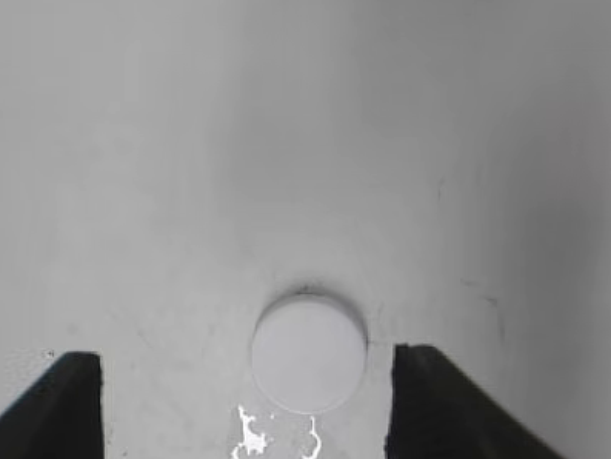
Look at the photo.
Relative to the camera, the point at column 433, row 59 sits at a depth of 0.242m.
By my estimate, the point at column 70, row 331 is 0.255m from the camera.
The distance from the camera to the point at column 156, row 455 is 0.256m.
The distance between the camera and the point at column 56, row 207 comes out to 0.252m.
In camera coordinates, the point at column 356, row 147 has a depth of 0.245m.
The distance separating the point at column 356, row 147 and the point at column 156, row 455 is roughly 0.125m.
Relative to the camera, the point at column 45, row 173 sits at a depth of 0.251m.
Seen from the camera, the point at column 427, row 3 lies at a depth of 0.241m.
